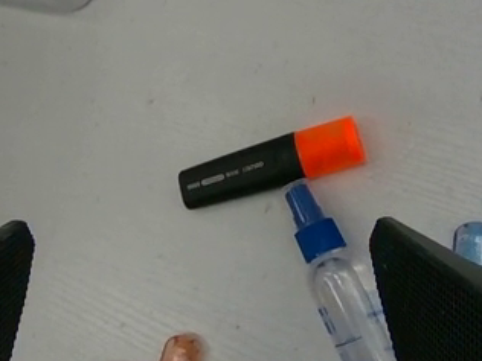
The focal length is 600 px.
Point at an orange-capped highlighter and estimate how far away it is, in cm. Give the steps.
Location: (272, 168)
Opposite edges: (180, 192), (360, 139)
Size in pixels = √((360 − 180)² + (192 − 139)²) = 188 px
Actual size ≈ 10.5 cm
Depth = focal length × actual size ÷ size in pixels = 600 × 10.5 ÷ 188 = 33.5 cm
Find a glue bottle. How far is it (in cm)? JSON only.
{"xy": [356, 337], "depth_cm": 28.5}
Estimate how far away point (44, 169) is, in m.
0.398
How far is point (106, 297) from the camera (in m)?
0.365
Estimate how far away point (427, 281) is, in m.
0.111
